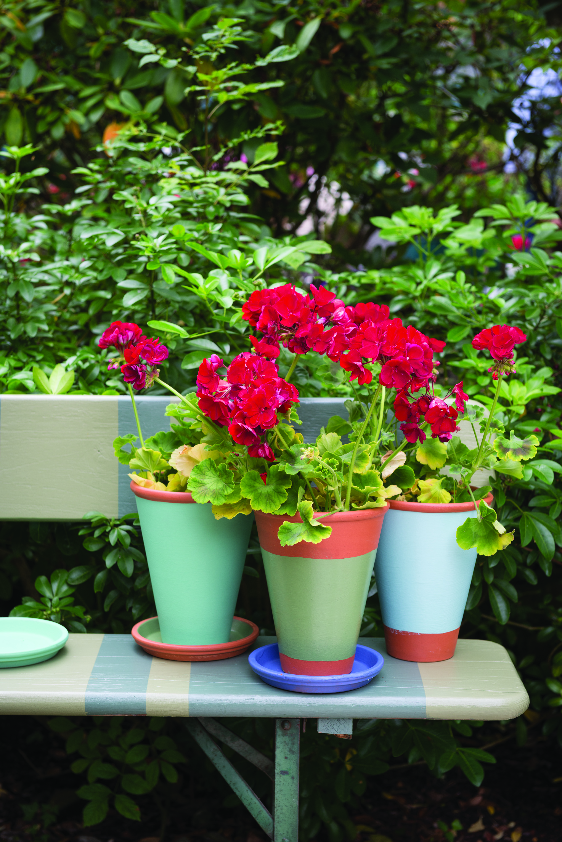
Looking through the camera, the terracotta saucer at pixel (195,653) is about 1.136m away.
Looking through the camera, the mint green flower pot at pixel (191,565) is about 1.121m away.
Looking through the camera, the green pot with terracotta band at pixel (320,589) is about 1.032m away.
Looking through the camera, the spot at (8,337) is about 1.485m away.
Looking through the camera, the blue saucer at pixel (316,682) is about 1.043m away.
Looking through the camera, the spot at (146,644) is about 1.147m away.
